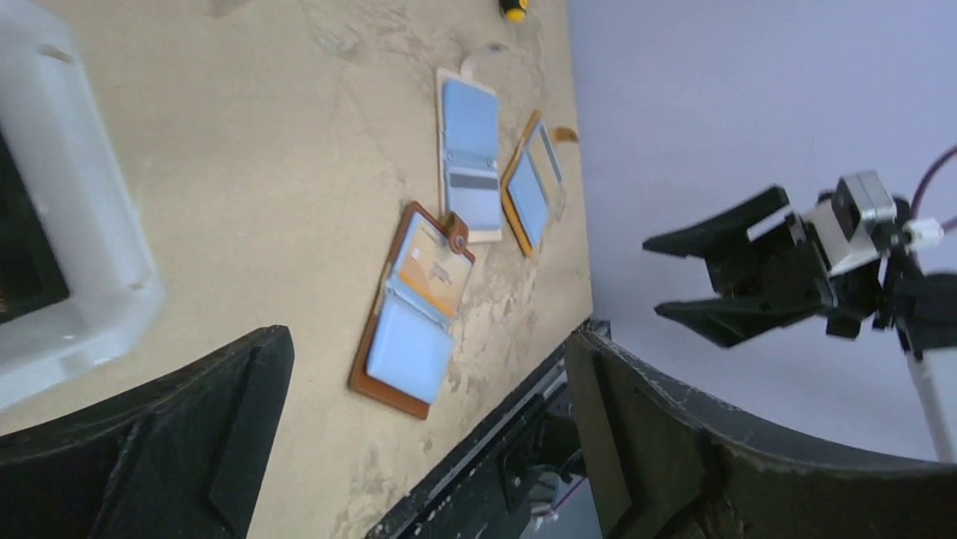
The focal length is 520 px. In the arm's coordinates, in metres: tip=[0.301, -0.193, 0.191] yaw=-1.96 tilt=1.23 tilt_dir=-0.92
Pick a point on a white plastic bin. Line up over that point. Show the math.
White plastic bin: at (6, 42)
Spot straight below the gripper: (130, 324)
Error right in the image ~ -0.068 m
Error up in the image ~ 0.100 m
Image right, in the arm's axes = (cos(yaw), sin(yaw)) = (cos(-1.96), sin(-1.96)) = (-0.379, -0.925)
Image up, in the arm's axes = (-sin(yaw), cos(yaw)) = (0.925, -0.379)
Move = error right * image right + error up * image up = -0.068 * (-0.379, -0.925) + 0.100 * (0.925, -0.379) = (0.118, 0.025) m
New position = tip + move = (0.301, -0.193) + (0.118, 0.025) = (0.419, -0.168) m
Length of the move = sqrt(0.118**2 + 0.025**2) = 0.121 m
Lined up to begin with (within 0.02 m)? 0.121 >= 0.02, so no
